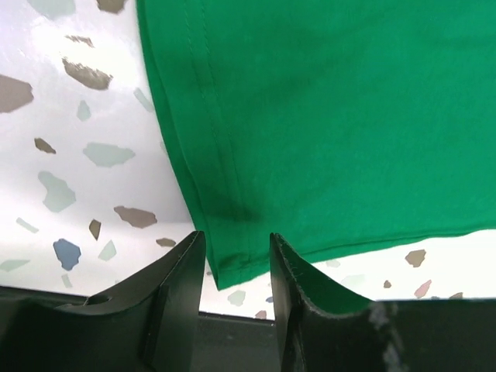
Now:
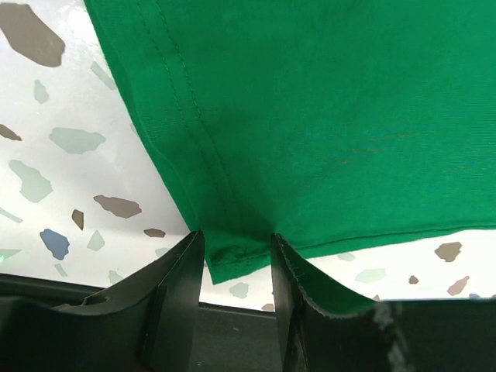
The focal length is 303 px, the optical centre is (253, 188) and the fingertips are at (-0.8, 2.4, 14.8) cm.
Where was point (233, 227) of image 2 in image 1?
[240, 236]
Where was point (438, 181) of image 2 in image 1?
[409, 197]
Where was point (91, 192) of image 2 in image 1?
[113, 203]
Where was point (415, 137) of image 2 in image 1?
[392, 160]
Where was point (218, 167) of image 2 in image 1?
[233, 182]
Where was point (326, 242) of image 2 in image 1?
[318, 249]
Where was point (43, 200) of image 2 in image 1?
[64, 210]
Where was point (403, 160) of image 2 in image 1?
[383, 178]
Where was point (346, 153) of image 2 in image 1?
[339, 172]
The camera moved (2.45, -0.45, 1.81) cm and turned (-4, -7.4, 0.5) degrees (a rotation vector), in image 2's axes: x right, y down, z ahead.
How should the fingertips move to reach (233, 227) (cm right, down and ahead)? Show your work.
Match in image 1: (240, 236)
Lens distortion: small
Corrected for the turn = (240, 236) rotated by (4, 7.4, -0.5) degrees = (279, 215)
Disparity in x = 279 - 233 = 46 px
Pixels from centre = 279 - 253 = 26 px
Depth = (focal length * move right - pixels from centre * move ahead) / disparity = (303 * 2.45 - 26 * 1.81) / 46 = (742.35 - 47.06) / 46 = 695.29 / 46 = 15.1 cm
Right of the camera = (x - centre x) * depth / focal length = (233 - 253) * 15.1 / 303 = -1.0 cm
Down from the camera = (y - centre y) * depth / focal length = (227 - 188) * 15.1 / 303 = 1.9 cm
Offset = (right, down, depth) - fingertips = (-1.0, 1.9, 15.1) - (-0.8, 2.4, 14.8) = (-0.2, -0.5, 0.3) cm
Would closing now pinch that exact spot? maybe
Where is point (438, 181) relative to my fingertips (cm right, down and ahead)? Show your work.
Match in image 1: (409, 197)
Lens distortion: small
Corrected for the turn = (409, 197) rotated by (4, 7.4, -0.5) degrees = (462, 174)
Disparity in x = 462 - 438 = 24 px
Pixels from centre = 462 - 253 = 209 px
Depth = (focal length * move right - pixels from centre * move ahead) / disparity = (303 * 2.45 - 209 * 1.81) / 24 = (742.35 - 378.29) / 24 = 364.06 / 24 = 15.2 cm
Right of the camera = (x - centre x) * depth / focal length = (438 - 253) * 15.2 / 303 = 9.3 cm
Down from the camera = (y - centre y) * depth / focal length = (181 - 188) * 15.2 / 303 = -0.4 cm
Offset = (right, down, depth) - fingertips = (9.3, -0.4, 15.2) - (-0.8, 2.4, 14.8) = (10.1, -2.8, 0.4) cm
Would closing now pinch that exact spot? no
